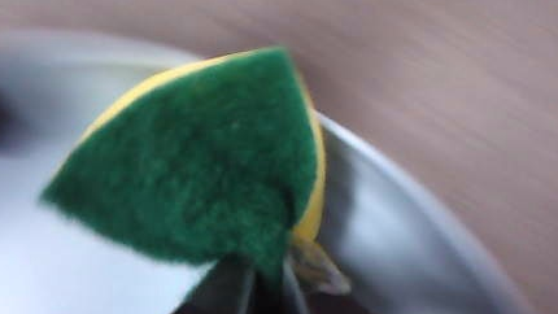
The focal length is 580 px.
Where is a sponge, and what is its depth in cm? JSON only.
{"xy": [199, 169], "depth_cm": 13.8}
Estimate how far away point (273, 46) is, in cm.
35.9
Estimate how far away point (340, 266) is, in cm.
21.9
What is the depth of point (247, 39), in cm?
36.2
